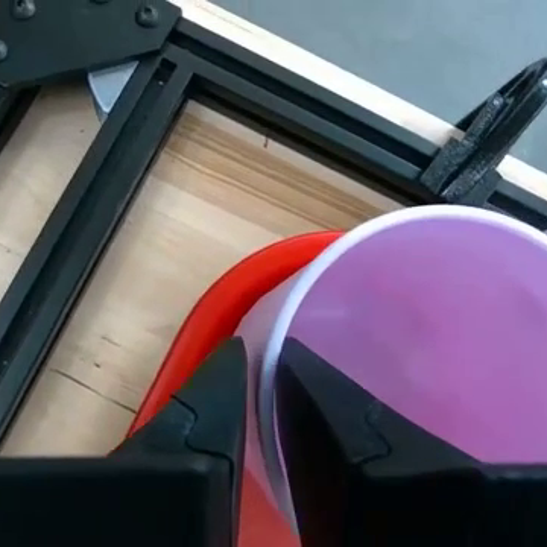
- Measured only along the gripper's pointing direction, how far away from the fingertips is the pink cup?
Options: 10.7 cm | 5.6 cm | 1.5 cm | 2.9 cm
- 2.9 cm
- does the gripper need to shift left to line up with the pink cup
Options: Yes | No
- No
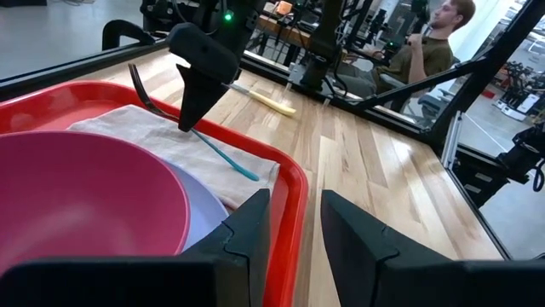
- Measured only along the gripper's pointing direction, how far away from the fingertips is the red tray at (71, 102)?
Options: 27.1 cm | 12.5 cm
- 27.1 cm
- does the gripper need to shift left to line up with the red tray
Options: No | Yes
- Yes
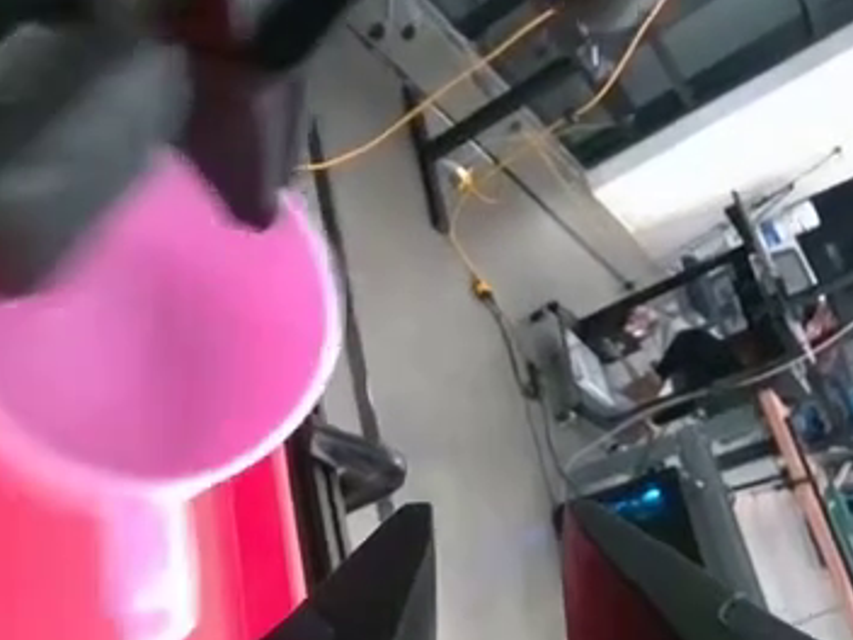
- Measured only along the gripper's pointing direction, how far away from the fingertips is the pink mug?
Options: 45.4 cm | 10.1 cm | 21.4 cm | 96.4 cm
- 10.1 cm
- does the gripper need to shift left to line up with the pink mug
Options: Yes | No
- Yes
